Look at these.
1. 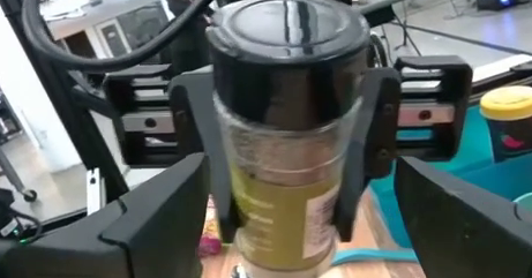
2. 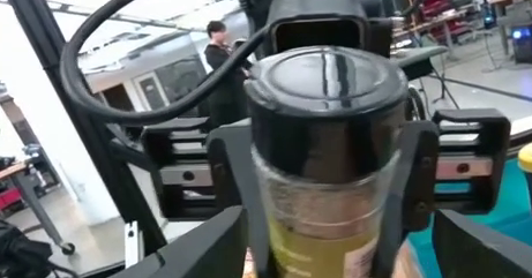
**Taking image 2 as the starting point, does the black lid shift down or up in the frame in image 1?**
up

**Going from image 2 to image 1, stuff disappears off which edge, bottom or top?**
top

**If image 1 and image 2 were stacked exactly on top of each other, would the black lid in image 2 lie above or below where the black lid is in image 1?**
below

